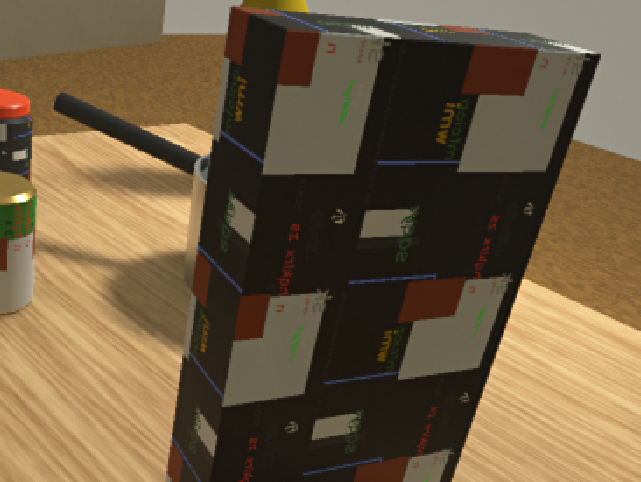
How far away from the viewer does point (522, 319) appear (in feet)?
2.876

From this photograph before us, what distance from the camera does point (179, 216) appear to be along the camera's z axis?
964 millimetres

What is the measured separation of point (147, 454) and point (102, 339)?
0.523 feet

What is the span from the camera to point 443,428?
1.710 feet

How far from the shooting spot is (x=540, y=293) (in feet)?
3.130

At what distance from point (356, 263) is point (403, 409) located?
0.120 metres

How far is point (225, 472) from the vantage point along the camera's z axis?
436 millimetres

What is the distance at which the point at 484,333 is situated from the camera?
50.0 cm

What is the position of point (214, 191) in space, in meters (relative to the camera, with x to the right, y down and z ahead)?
(-0.054, -0.025, 0.410)

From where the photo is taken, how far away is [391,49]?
0.377m

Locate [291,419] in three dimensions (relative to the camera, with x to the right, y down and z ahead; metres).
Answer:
(-0.016, 0.101, 0.445)

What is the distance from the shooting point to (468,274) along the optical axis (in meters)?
0.469

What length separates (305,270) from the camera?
1.328 ft

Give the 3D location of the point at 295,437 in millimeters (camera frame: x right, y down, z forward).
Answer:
(-14, 113, 453)
